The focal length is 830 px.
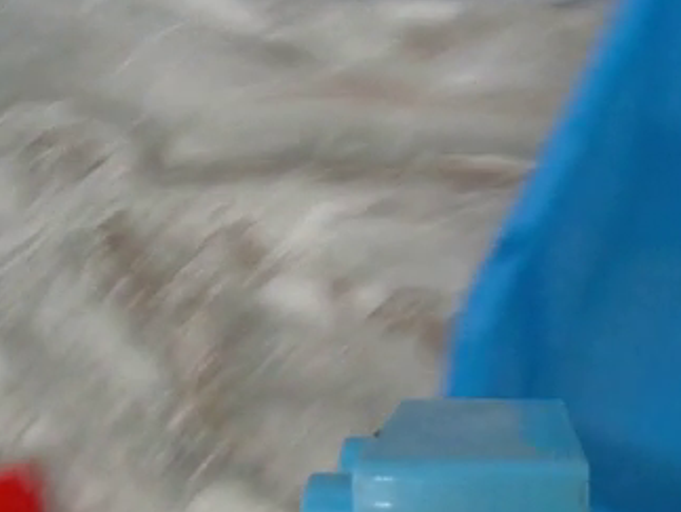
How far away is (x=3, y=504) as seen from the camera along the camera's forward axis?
1.100 ft

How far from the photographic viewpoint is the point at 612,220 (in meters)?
0.363

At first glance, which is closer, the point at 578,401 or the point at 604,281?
the point at 578,401

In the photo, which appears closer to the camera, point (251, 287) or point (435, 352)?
point (435, 352)

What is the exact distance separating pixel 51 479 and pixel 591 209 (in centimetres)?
25.6

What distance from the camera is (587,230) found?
34.1cm

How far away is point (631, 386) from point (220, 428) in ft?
0.577

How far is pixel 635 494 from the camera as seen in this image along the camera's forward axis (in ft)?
0.992

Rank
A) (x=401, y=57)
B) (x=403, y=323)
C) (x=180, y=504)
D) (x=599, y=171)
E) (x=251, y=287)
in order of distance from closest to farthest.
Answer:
(x=599, y=171) → (x=180, y=504) → (x=403, y=323) → (x=251, y=287) → (x=401, y=57)

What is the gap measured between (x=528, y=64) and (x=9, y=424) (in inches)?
12.18

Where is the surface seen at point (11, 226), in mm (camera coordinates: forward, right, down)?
(446, -167, -14)

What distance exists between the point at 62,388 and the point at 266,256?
0.364 feet

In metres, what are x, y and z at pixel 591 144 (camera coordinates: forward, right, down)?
(0.287, 0.088, -0.039)

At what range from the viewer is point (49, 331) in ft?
1.330

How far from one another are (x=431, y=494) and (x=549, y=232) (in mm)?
218

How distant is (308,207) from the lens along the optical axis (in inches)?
16.32

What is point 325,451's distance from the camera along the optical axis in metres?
0.343

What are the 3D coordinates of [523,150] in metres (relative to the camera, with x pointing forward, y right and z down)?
(0.408, 0.091, -0.052)

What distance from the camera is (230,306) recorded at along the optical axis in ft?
1.287

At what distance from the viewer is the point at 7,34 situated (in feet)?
1.738

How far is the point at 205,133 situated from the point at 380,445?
0.400 m

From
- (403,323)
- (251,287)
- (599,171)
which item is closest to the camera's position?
(599,171)

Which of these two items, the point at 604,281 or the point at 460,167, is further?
the point at 460,167
